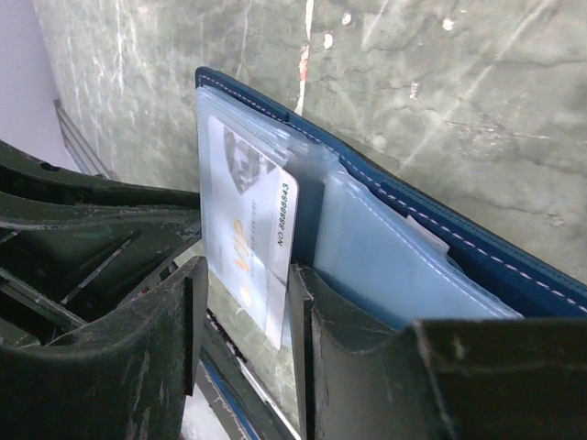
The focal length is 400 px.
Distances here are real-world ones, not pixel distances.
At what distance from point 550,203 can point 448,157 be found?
2.3 centimetres

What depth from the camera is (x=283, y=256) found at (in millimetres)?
137

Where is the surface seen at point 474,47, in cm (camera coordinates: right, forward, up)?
(3.6, 8.2, 3.4)

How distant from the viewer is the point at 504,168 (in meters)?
0.085

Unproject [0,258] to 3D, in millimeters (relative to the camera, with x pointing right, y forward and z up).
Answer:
(-123, 157, -16)

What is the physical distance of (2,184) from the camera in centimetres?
16.9

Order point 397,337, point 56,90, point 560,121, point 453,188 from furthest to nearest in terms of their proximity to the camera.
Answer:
point 56,90, point 453,188, point 560,121, point 397,337

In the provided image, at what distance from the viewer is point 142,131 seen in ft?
0.884

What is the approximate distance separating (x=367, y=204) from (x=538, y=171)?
3.9 centimetres

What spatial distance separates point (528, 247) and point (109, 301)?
0.182 metres

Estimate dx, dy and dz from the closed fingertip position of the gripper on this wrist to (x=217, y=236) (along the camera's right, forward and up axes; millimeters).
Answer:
(-17, 30, 11)

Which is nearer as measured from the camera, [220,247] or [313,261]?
[313,261]

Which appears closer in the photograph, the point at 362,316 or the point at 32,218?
the point at 362,316

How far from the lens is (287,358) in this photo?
198 mm

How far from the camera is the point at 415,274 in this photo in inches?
3.89

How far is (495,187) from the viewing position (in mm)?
87

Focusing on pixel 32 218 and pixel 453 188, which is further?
pixel 32 218

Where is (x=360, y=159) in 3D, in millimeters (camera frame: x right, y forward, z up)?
(18, 112, 17)

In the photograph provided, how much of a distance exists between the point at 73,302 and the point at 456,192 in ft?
0.565

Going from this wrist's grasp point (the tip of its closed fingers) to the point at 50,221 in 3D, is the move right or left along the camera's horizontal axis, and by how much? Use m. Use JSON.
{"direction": "left", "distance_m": 0.085}

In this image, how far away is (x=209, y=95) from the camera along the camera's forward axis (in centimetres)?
14.8

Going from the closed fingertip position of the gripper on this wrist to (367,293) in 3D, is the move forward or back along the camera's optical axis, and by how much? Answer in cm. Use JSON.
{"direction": "back", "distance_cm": 3.2}

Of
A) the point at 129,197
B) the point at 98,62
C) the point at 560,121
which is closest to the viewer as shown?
the point at 560,121

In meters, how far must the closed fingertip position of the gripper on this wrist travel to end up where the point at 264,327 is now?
0.036

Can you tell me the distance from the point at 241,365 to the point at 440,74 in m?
0.217

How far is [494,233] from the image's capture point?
0.091m

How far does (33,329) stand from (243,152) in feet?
0.429
